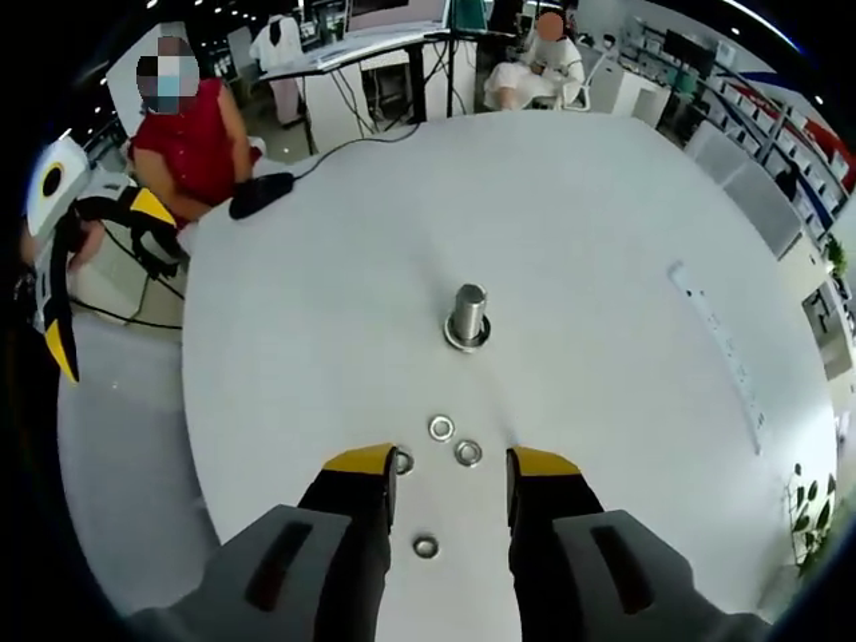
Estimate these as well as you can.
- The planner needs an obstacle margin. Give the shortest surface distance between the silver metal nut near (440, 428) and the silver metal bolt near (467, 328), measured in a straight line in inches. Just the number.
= 2.0
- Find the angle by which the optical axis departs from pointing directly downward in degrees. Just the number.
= 27
